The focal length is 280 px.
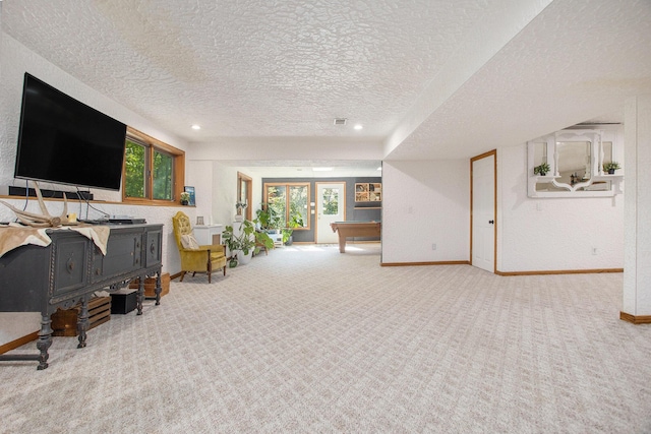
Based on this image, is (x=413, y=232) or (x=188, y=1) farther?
(x=413, y=232)

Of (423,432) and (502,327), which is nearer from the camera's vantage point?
(423,432)

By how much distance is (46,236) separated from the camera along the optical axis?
6.21ft

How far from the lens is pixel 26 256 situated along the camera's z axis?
189 centimetres

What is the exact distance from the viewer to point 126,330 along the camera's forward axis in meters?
2.63

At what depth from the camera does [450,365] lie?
200cm

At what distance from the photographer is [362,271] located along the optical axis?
5.36 m

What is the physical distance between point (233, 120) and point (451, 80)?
3109 mm

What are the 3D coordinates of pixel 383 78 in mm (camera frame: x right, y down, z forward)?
(610, -1442, 2965)

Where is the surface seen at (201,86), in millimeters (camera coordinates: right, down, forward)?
(-1379, -1452, 3172)

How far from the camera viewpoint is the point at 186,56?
2535 mm

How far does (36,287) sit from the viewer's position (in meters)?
1.90

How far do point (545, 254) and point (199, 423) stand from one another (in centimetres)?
568

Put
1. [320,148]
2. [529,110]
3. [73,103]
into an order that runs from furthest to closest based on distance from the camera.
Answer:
[320,148] → [529,110] → [73,103]

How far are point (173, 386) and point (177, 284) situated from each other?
3.07 metres

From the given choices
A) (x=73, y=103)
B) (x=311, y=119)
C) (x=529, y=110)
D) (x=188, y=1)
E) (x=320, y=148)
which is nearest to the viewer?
(x=188, y=1)

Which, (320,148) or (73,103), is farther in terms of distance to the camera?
(320,148)

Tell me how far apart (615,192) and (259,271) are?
21.3 ft

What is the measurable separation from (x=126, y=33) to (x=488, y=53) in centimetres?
274

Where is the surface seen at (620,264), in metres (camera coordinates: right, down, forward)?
(5.18, 0.84, 4.99)

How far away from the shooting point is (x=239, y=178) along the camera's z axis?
7.73 meters

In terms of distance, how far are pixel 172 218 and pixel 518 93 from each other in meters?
4.85

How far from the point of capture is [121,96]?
342cm
